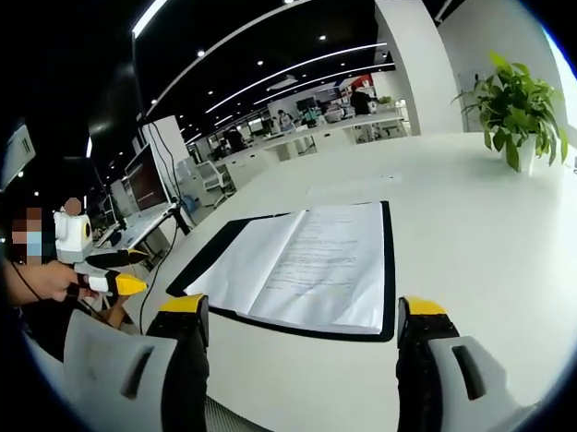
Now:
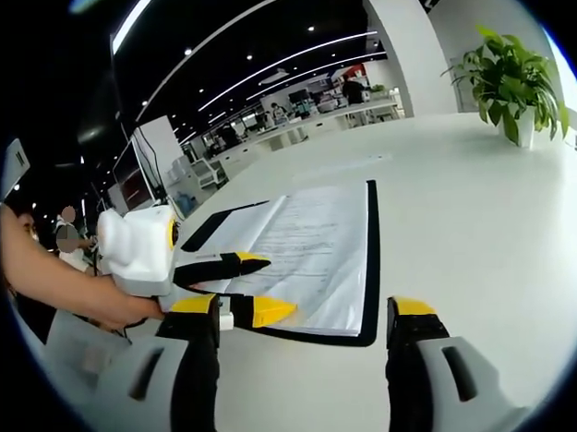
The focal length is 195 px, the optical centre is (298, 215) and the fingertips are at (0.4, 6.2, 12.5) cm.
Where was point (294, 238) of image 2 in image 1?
[319, 251]
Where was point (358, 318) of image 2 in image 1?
[380, 319]
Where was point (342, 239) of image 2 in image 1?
[362, 254]
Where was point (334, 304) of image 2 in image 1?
[360, 307]
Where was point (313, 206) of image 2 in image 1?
[333, 222]
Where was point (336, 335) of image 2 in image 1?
[361, 332]
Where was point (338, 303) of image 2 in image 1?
[363, 306]
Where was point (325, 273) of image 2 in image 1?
[349, 282]
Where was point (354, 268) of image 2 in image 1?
[374, 278]
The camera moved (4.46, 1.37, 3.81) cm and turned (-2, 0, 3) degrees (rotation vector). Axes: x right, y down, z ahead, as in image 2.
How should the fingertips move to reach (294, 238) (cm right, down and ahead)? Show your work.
Match in image 1: (319, 251)
Lens distortion: small
Without the rotation = (319, 251) rotated by (2, 0, -3) degrees = (321, 243)
Shift in x = 321 - 294 = 27 px
Pixels from centre = 321 - 298 = 23 px
Depth = (focal length × move right - pixels from centre × move ahead) / shift = (195 × 4.46 - 23 × 3.81) / 27 = (869.7 - 87.63) / 27 = 782.07 / 27 = 29.0 cm
Right of the camera = (x - centre x) × depth / focal length = (294 - 298) × 29.0 / 195 = -0.6 cm
Down from the camera = (y - centre y) × depth / focal length = (238 - 215) × 29.0 / 195 = 3.4 cm
Offset = (right, down, depth) - fingertips = (-0.6, 3.4, 29.0) - (0.4, 6.2, 12.5) = (-1.0, -2.8, 16.5) cm
Is that point where the fingertips would close? no
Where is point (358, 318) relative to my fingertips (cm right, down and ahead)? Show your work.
Match in image 1: (380, 319)
Lens distortion: too large to triangulate
Estimated depth ≈ 15.4 cm
Right of the camera ≈ 5.5 cm
Down from the camera ≈ 9.4 cm
Offset = (right, down, depth) - fingertips = (5.5, 9.4, 15.4) - (0.4, 6.2, 12.5) = (5.1, 3.2, 2.9) cm
Is that point where the fingertips would close? no
